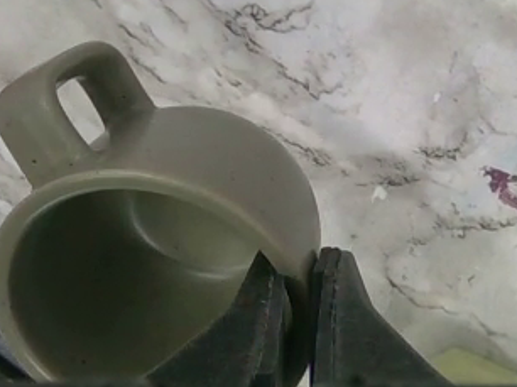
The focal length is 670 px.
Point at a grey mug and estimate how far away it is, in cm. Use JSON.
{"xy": [130, 242], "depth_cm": 16.6}
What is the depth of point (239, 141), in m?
0.144
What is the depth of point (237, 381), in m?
0.079
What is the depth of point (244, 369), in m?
0.083
